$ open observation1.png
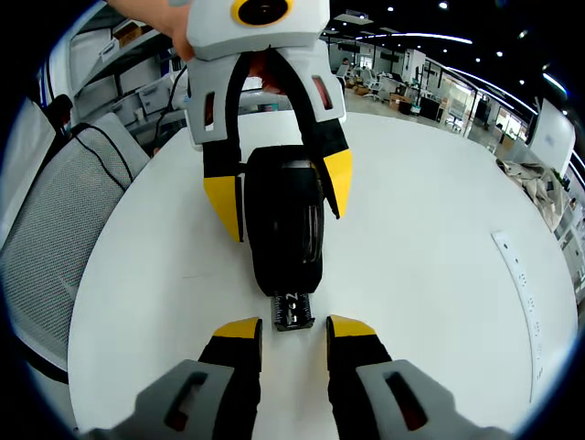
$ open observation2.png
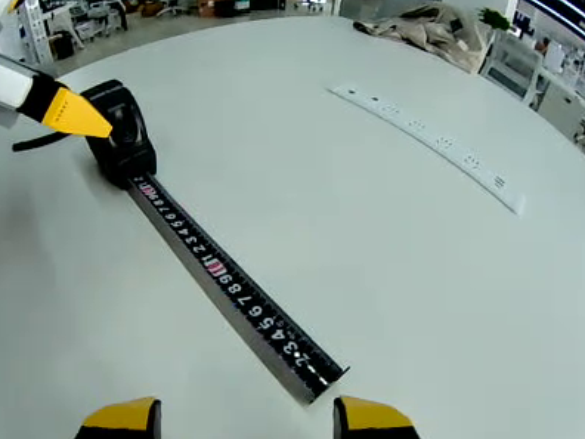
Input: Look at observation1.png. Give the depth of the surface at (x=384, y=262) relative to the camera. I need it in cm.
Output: It's about 15.9 cm away.
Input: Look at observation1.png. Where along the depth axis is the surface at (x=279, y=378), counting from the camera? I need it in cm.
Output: The depth is 9.9 cm.
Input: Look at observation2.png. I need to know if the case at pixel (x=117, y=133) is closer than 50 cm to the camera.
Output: Yes.
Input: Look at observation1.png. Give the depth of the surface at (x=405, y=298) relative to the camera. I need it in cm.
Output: I'd estimate 13.4 cm.
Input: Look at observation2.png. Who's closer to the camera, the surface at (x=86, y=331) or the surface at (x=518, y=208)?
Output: the surface at (x=86, y=331)
